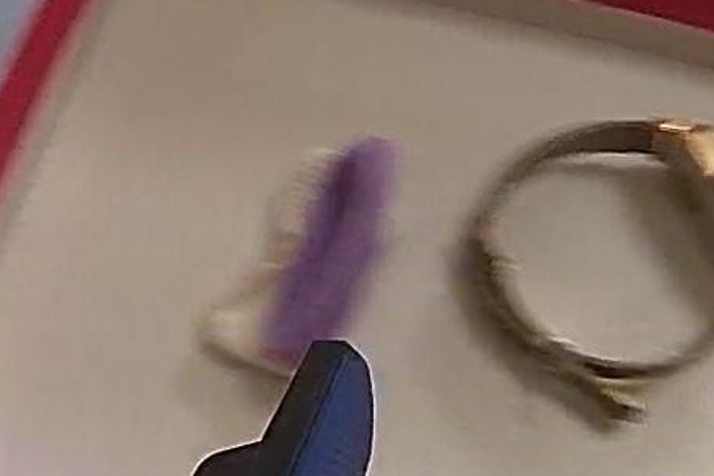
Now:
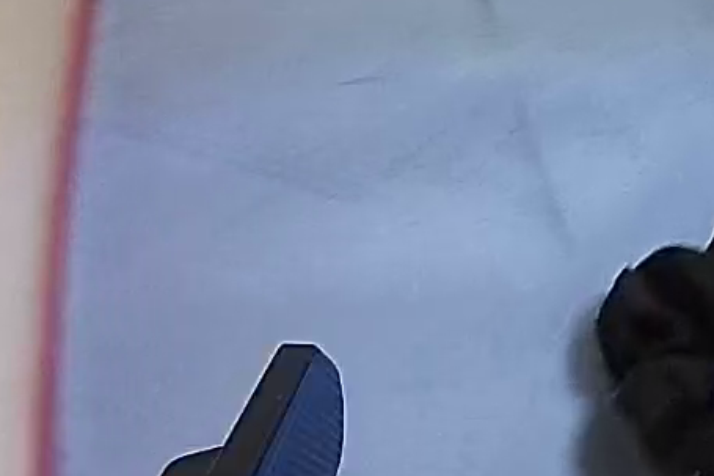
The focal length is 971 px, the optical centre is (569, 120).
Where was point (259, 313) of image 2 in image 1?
out of view
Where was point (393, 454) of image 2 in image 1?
out of view
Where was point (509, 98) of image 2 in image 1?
out of view
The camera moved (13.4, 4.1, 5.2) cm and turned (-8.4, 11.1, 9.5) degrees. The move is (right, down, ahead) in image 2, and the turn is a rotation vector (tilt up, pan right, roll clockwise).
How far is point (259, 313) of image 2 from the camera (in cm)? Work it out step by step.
In image 1: out of view, so can't triangulate
Depth ≈ 16.0 cm
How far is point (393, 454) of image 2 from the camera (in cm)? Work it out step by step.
In image 1: out of view, so can't triangulate
Depth ≈ 15.6 cm
